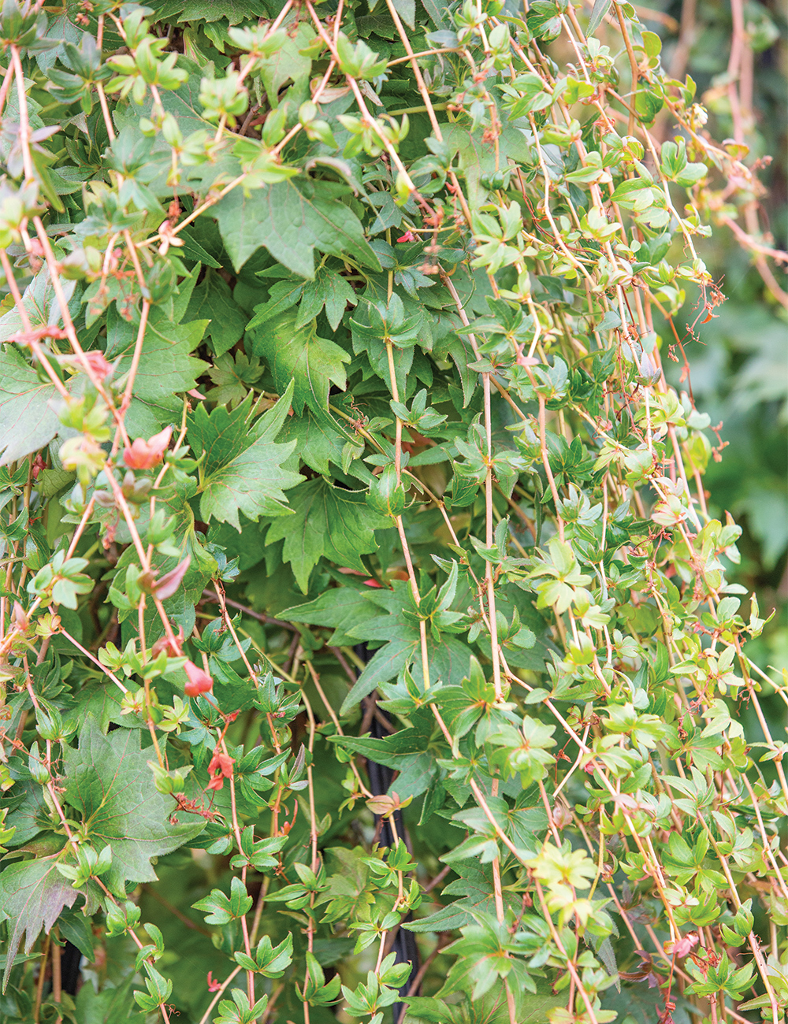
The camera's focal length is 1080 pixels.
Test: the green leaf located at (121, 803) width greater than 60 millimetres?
yep

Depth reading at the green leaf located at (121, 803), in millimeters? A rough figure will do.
531 millimetres or so.

